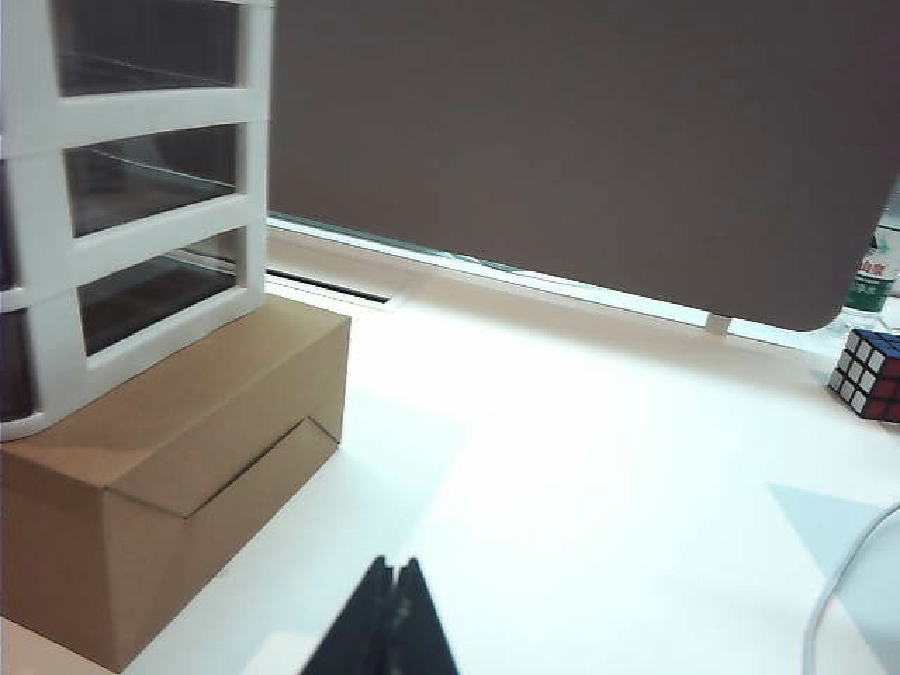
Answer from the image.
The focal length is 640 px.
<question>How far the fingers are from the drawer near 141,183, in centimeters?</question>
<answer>23.3 cm</answer>
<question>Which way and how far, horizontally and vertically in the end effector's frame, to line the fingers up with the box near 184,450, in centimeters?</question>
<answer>left by 9.9 cm, down by 8.6 cm</answer>
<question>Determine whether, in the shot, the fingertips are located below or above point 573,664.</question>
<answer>above</answer>
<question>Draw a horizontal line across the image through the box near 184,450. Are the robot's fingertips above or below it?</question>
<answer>below</answer>
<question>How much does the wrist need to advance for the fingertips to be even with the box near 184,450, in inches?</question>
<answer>4.9 in</answer>
